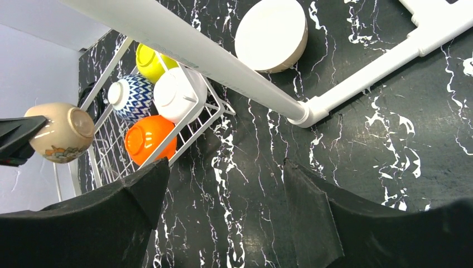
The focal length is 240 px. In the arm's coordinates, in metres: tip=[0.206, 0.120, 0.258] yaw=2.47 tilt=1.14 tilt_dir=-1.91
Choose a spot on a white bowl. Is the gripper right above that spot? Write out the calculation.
White bowl: pixel (271, 32)
Where the gripper would land: (329, 170)
Gap right in the picture: about -0.054 m
Gap up in the picture: about 0.208 m
Picture right, in the arm's axes = (cos(yaw), sin(yaw)) = (cos(2.47), sin(2.47)) = (-0.783, 0.622)
Picture up, in the arm's axes = (-sin(yaw), cos(yaw)) = (-0.622, -0.783)
Move = gap right * picture right + gap up * picture up = -0.054 * (-0.783, 0.622) + 0.208 * (-0.622, -0.783) = (-0.087, -0.196) m
Goal = tip + move = (0.206, 0.120) + (-0.087, -0.196) = (0.119, -0.076) m
Distance to move = sqrt((-0.087)^2 + (-0.196)^2) = 0.214 m
Lined up (within 0.02 m)? 0.214 >= 0.02, so no
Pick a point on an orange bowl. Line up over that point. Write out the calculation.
Orange bowl: pixel (150, 130)
Where the gripper would land: (329, 170)
Gap right in the picture: about -0.293 m
Gap up in the picture: about 0.078 m
Picture right, in the arm's axes = (cos(yaw), sin(yaw)) = (cos(2.47), sin(2.47)) = (-0.783, 0.622)
Picture up, in the arm's axes = (-sin(yaw), cos(yaw)) = (-0.622, -0.783)
Move = gap right * picture right + gap up * picture up = -0.293 * (-0.783, 0.622) + 0.078 * (-0.622, -0.783) = (0.181, -0.243) m
Goal = tip + move = (0.206, 0.120) + (0.181, -0.243) = (0.387, -0.123) m
Distance to move = sqrt(0.181^2 + (-0.243)^2) = 0.303 m
Lined up already (within 0.02 m)? 0.303 >= 0.02, so no
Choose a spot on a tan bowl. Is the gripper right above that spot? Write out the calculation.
Tan bowl: pixel (63, 139)
Where the gripper would land: (329, 170)
Gap right in the picture: about -0.379 m
Gap up in the picture: about 0.057 m
Picture right, in the arm's axes = (cos(yaw), sin(yaw)) = (cos(2.47), sin(2.47)) = (-0.783, 0.622)
Picture up, in the arm's axes = (-sin(yaw), cos(yaw)) = (-0.622, -0.783)
Move = gap right * picture right + gap up * picture up = -0.379 * (-0.783, 0.622) + 0.057 * (-0.622, -0.783) = (0.261, -0.280) m
Goal = tip + move = (0.206, 0.120) + (0.261, -0.280) = (0.467, -0.160) m
Distance to move = sqrt(0.261^2 + (-0.280)^2) = 0.383 m
Lined up (within 0.02 m)? 0.383 >= 0.02, so no
